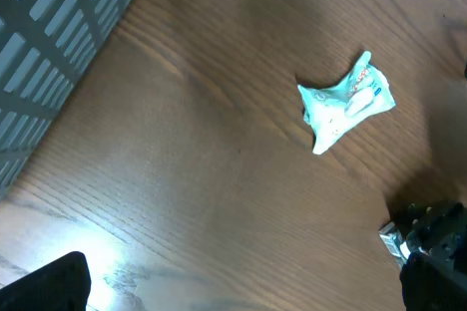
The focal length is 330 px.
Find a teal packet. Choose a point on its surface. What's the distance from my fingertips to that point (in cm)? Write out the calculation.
Where the fingertips would meet: pixel (240, 272), depth: about 9.5 cm
Teal packet: pixel (341, 105), depth: about 35.2 cm
Forward = object depth - fingertip depth = 35.2 - 9.5 = 25.7 cm
Right of the fingertips: about 10.8 cm
Down from the fingertips: about -9.1 cm
Straight-line distance = sqrt(forward^2 + right^2 + down^2) = sqrt(25.7^2 + 10.8^2 + (-9.1)^2) = 29.3 cm
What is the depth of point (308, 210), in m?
0.384
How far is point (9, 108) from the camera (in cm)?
20.4
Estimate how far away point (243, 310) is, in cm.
36.6
